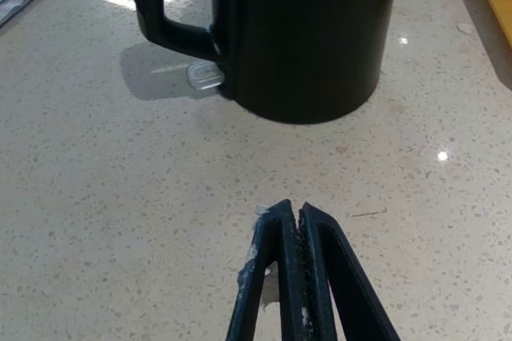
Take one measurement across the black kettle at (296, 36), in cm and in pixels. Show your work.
Actual size ≈ 16.8 cm
Endpoints: (144, 36), (385, 36)
Size in the image = 385 - 144 = 241 px
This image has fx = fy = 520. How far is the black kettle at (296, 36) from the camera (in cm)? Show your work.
Distance from the camera = focal length · actual size / size in the image = 520 · 16.8 / 241 = 36.2 cm
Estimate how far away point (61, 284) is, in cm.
34.0
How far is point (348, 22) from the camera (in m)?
0.335
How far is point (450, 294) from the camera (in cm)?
33.1
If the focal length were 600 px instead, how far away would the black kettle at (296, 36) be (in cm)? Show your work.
Distance from the camera = focal length · actual size / size in the image = 600 · 16.8 / 241 = 41.8 cm
